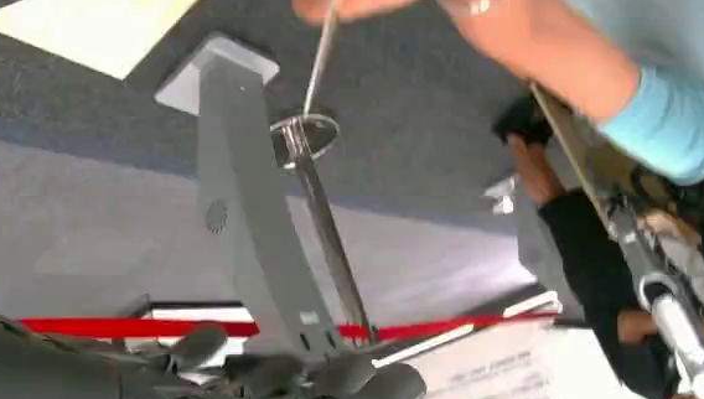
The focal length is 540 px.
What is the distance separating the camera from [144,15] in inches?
19.93

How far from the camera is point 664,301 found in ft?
5.372

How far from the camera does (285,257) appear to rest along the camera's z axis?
1.360m

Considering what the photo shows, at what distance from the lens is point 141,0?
49.0 cm

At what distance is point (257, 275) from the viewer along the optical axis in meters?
1.298

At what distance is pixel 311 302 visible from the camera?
4.402ft

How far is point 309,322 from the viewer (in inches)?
51.17

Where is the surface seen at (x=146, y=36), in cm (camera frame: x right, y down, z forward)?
(-20.6, -16.4, 53.0)

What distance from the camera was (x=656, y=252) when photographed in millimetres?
1682

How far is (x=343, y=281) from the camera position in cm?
179.7
